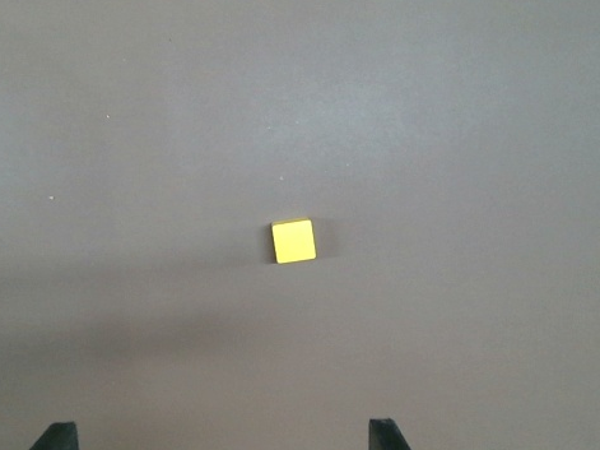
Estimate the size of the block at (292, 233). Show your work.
Real size ≈ 5.3 cm
Endpoints: (291, 219), (296, 260)
Size in pixels = √((296 − 291)² + (260 − 219)²) = 41 px
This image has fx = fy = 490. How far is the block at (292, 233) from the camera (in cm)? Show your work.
Depth = focal length × real size / size in pixels = 490 × 5.3 / 41 = 63.3 cm
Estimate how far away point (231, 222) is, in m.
0.67
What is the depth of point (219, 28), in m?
0.63
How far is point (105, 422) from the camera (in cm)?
71.9
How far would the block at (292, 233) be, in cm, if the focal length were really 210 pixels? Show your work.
Depth = focal length × real size / size in pixels = 210 × 5.3 / 41 = 27.1 cm
